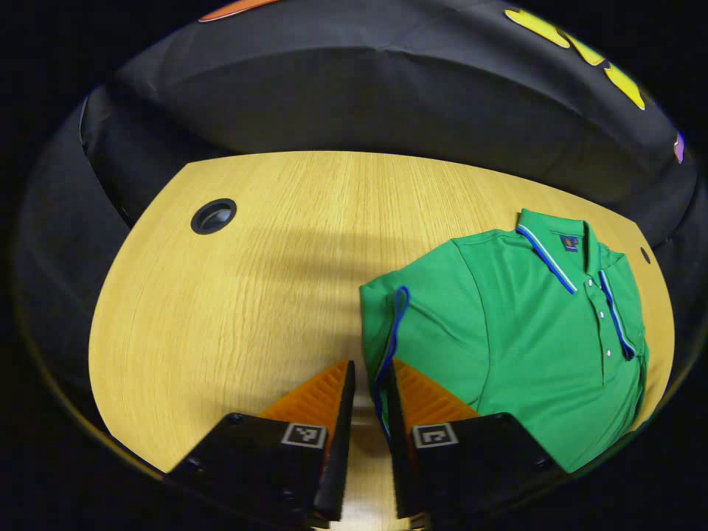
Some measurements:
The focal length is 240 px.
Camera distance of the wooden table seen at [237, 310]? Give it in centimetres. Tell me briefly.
About 16 cm from the camera.

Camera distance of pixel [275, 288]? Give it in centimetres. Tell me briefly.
About 17 cm from the camera.

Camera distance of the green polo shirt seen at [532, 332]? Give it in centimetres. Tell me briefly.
About 15 cm from the camera.

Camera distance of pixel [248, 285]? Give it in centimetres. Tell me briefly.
About 17 cm from the camera.

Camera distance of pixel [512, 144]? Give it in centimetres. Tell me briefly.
About 24 cm from the camera.

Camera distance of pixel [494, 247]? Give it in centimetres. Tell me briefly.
About 20 cm from the camera.

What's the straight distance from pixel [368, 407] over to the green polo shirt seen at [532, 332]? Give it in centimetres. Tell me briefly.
~15 cm

